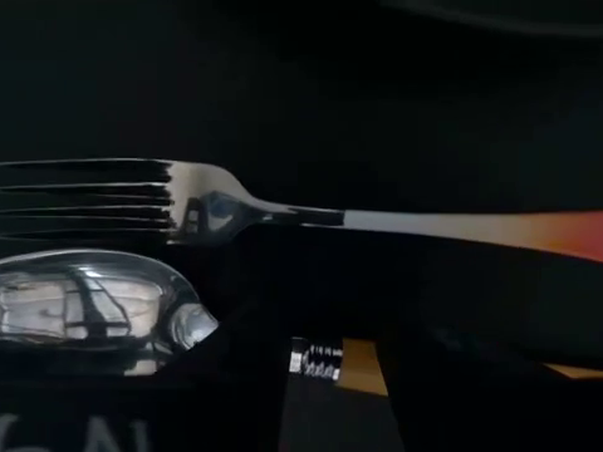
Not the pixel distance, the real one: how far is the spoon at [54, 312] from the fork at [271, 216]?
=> 6.3 cm
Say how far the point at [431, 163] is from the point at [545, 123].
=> 3.1 cm
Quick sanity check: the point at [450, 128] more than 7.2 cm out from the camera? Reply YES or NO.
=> YES
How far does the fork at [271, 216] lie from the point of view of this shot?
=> 10.7 cm
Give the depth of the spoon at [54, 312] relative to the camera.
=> 10.7 cm
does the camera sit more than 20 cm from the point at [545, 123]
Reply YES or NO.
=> NO
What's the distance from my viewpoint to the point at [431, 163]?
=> 10.7 cm
